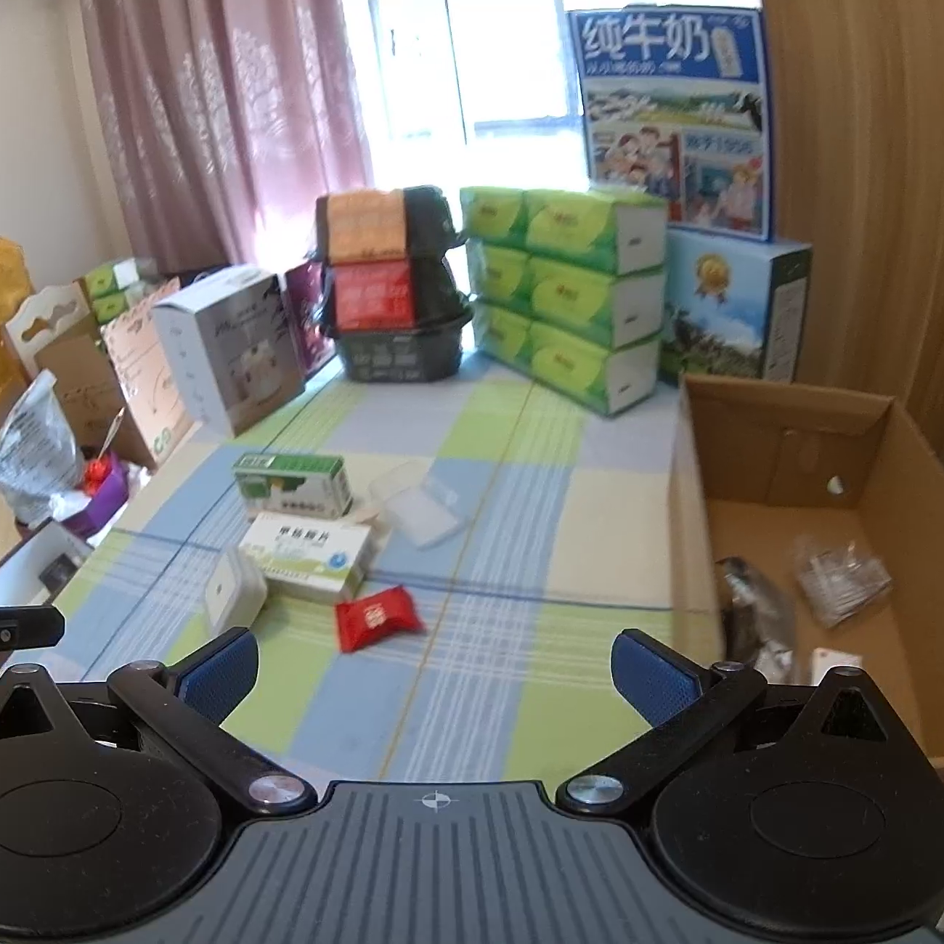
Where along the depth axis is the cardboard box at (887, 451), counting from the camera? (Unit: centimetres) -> 35.8 cm
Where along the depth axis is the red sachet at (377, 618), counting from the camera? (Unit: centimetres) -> 40.5 cm
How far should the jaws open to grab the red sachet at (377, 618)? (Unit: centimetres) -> 3.6 cm
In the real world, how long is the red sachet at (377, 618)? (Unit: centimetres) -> 6.6 cm
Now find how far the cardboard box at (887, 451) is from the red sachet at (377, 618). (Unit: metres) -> 0.468 m
